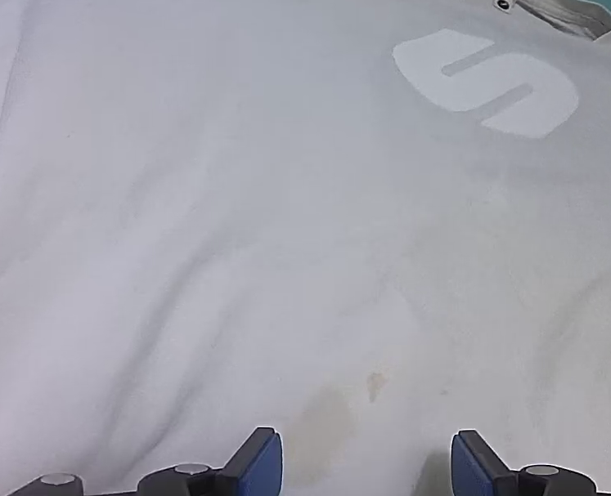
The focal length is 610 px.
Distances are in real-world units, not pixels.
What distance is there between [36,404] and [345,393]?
0.301 feet

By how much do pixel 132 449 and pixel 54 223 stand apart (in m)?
0.07

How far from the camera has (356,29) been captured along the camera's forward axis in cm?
30.3

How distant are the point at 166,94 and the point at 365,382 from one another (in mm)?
124

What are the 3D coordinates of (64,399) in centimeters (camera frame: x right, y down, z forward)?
(-6.0, 3.6, 14.1)

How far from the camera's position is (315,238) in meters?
0.21

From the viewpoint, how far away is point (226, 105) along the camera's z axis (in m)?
0.23

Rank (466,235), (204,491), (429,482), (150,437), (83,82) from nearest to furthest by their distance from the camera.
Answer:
(204,491) → (150,437) → (429,482) → (83,82) → (466,235)

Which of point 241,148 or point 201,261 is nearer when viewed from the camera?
point 201,261

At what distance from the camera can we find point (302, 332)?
0.19 meters

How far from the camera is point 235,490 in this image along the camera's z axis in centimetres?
10.4

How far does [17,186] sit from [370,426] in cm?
12.8

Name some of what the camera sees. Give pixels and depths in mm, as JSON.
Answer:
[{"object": "shirt", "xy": [238, 217], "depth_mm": 202}]

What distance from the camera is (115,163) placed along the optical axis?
7.47 inches

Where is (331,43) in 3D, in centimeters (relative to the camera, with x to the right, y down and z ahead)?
(1.1, -9.8, 28.5)

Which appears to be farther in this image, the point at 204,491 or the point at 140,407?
the point at 140,407

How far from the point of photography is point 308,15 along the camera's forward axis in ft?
0.96

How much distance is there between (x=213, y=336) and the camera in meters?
0.17
